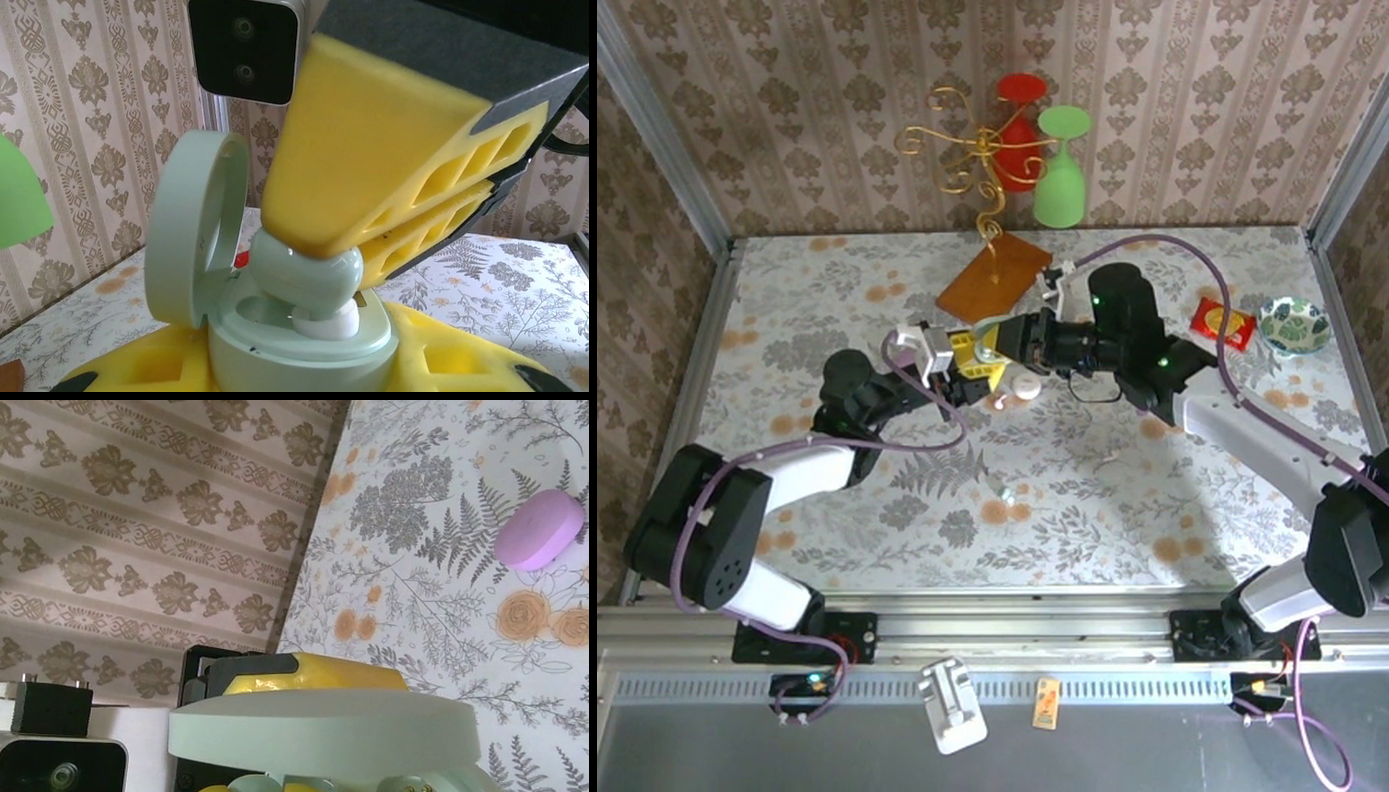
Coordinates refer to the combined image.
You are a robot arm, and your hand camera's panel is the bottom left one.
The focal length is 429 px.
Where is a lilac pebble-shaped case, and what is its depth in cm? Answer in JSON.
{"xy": [540, 527], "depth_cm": 30.0}
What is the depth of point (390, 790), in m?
0.085
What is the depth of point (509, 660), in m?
0.329
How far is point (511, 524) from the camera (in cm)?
32.0
